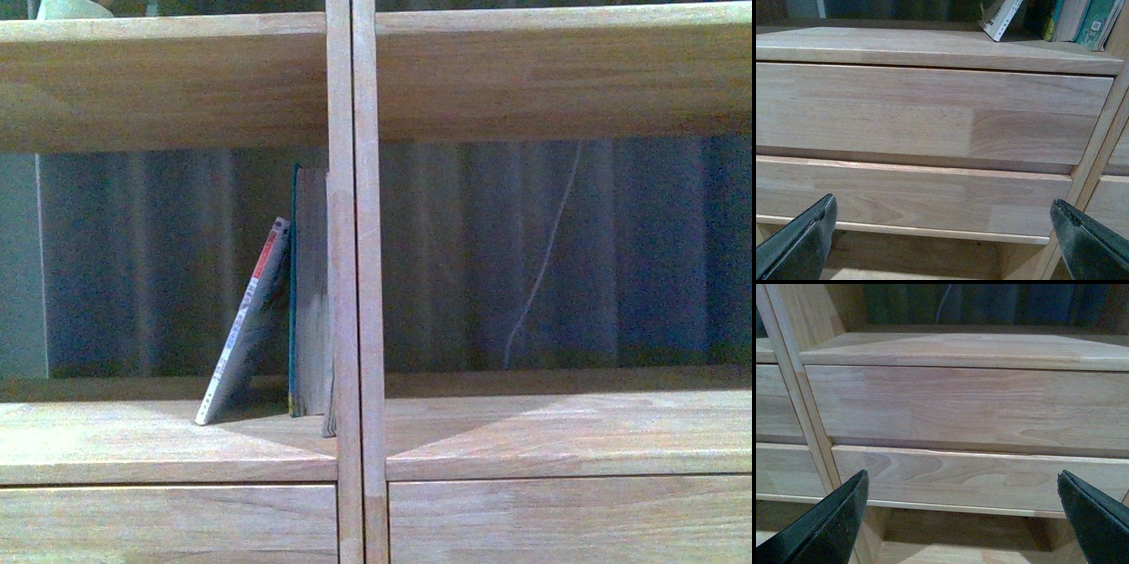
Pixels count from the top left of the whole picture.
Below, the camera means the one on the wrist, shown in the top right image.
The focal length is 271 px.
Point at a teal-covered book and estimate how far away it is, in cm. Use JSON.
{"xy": [1082, 12], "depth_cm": 38.4}
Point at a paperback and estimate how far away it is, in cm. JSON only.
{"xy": [1007, 11], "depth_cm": 38.4}
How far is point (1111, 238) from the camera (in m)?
0.08
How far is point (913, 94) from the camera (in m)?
0.36
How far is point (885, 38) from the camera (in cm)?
41.0
